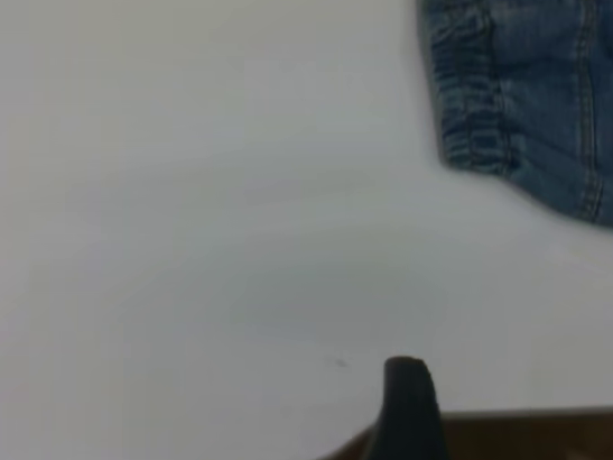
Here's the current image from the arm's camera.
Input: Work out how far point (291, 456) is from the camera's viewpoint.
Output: 36.4 cm.
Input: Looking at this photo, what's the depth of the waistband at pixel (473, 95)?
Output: 46.3 cm.
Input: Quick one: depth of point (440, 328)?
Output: 40.3 cm.
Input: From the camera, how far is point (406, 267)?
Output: 42.5 cm.
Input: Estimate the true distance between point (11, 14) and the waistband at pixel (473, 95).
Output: 34.9 cm.
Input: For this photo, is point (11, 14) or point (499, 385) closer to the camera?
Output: Point (499, 385).
